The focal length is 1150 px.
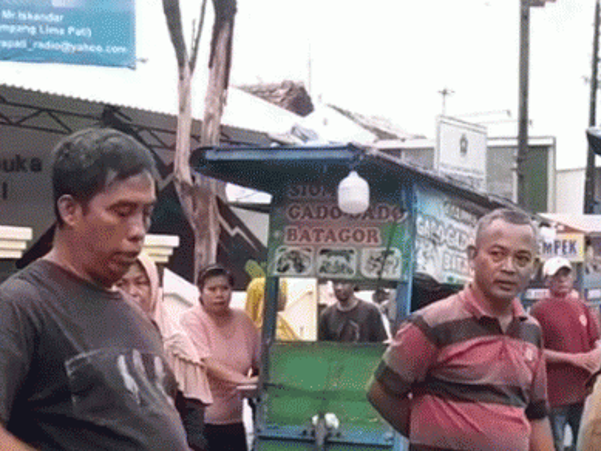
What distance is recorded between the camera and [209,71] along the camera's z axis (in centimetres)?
1127

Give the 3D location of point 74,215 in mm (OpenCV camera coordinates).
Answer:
(-443, -18, 2324)

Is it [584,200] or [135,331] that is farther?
[584,200]

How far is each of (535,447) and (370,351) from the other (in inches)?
108

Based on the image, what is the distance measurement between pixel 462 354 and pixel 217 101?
25.5ft

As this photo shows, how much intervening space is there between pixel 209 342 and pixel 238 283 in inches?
420

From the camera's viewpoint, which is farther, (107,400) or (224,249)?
(224,249)

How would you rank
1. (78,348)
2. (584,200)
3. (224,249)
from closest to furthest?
1. (78,348)
2. (224,249)
3. (584,200)

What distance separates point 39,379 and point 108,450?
0.18m

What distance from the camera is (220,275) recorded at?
661cm

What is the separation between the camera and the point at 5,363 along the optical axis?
212 centimetres

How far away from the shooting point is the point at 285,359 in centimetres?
679

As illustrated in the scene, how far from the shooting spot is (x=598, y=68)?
76.3 ft

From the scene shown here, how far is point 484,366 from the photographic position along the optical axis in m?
3.77

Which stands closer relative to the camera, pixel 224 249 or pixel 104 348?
pixel 104 348

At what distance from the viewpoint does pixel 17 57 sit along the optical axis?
7888 millimetres

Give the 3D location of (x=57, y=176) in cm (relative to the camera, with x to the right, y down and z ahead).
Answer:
(-48, -9, 234)

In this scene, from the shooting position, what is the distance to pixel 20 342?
2.15 metres

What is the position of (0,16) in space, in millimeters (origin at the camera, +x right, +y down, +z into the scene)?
(-1939, -1354, 7780)

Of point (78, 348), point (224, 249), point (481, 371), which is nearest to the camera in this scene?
point (78, 348)

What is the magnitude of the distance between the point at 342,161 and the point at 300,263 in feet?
2.83

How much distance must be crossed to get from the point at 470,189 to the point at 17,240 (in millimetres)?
4125

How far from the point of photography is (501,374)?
3777 mm
